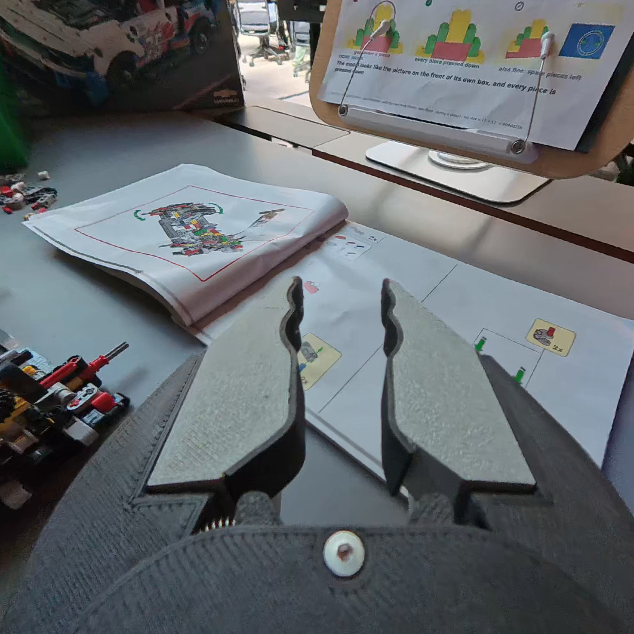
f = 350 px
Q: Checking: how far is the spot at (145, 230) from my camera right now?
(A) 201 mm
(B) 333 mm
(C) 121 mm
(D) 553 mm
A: B
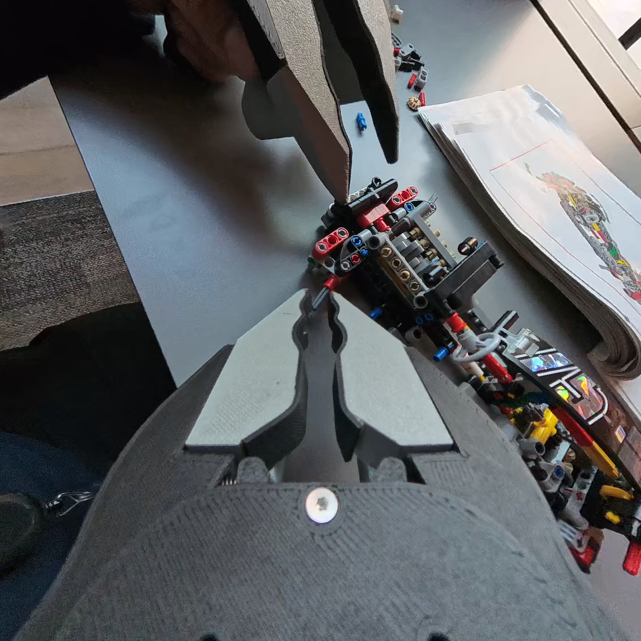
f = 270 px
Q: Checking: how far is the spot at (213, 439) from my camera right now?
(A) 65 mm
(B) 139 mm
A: A
